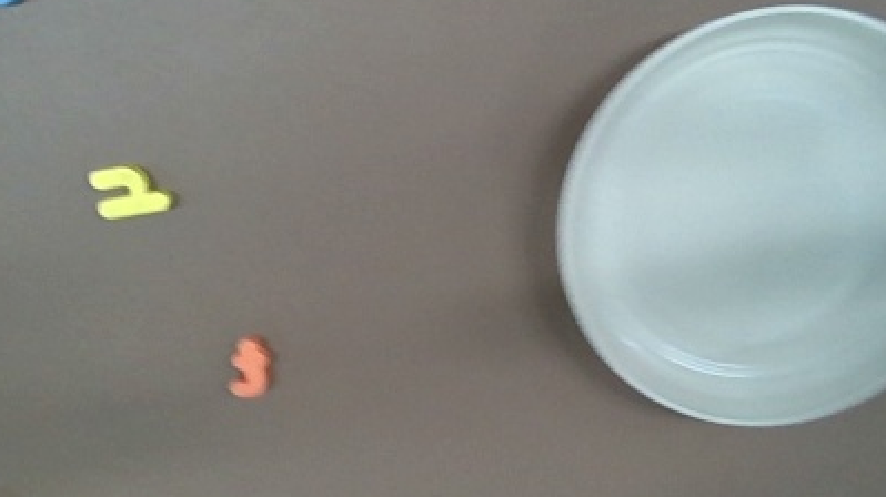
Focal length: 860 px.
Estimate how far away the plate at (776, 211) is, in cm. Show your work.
Actual size ≈ 19.9 cm
Edges: (777, 7), (777, 424)
Apparent size = 424 - 7 = 417 px
Distance = focal length · actual size / apparent size = 860 · 19.9 / 417 = 41.0 cm
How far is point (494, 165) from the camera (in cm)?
40.7
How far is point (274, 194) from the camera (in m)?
0.411
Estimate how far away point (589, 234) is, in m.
0.400
